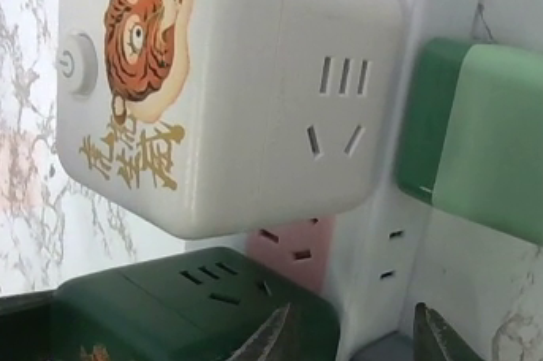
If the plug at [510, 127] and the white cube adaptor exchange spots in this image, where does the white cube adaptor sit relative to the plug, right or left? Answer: right
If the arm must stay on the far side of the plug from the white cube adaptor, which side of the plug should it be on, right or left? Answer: right
